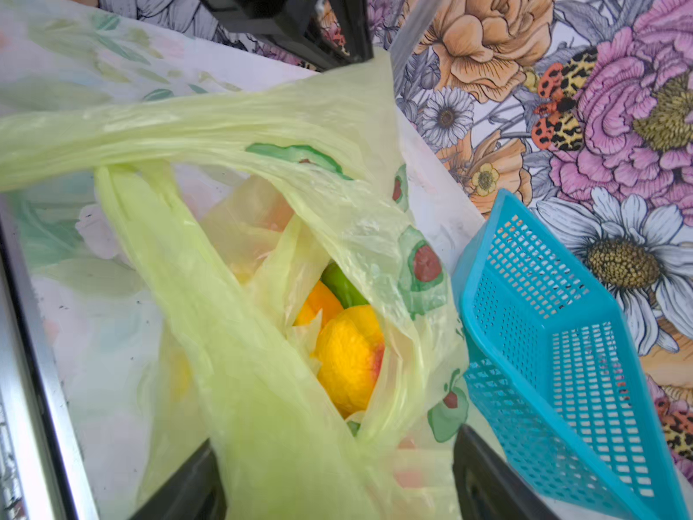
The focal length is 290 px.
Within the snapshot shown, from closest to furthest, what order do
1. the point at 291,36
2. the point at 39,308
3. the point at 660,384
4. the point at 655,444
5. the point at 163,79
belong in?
1. the point at 291,36
2. the point at 39,308
3. the point at 655,444
4. the point at 163,79
5. the point at 660,384

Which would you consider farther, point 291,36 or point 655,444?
point 655,444

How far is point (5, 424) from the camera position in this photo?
151 mm

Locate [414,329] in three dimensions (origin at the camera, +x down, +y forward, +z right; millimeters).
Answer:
(32, 139, 32)

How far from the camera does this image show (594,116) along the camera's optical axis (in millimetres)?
537

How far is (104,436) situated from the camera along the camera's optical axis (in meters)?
0.17

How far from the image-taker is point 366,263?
144mm

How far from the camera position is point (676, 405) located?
51.7cm

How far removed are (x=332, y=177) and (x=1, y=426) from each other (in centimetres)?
21.6

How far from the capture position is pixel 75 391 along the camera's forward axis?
6.71 inches

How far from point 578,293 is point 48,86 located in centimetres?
71.0

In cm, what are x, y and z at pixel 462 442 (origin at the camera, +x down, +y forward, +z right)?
(4.8, 8.1, 3.3)

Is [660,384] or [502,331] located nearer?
[502,331]

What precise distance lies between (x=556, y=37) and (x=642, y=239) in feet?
1.22

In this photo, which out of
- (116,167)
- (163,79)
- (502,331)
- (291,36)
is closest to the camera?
(116,167)

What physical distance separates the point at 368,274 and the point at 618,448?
14.66 inches

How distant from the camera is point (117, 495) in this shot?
0.15 metres

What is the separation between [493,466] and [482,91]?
2.450 feet

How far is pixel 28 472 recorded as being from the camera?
145 mm

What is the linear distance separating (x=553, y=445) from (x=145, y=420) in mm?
306

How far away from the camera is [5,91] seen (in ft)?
0.83

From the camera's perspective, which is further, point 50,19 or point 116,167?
point 50,19

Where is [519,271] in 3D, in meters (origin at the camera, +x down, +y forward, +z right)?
(0.020, 0.500, 0.293)
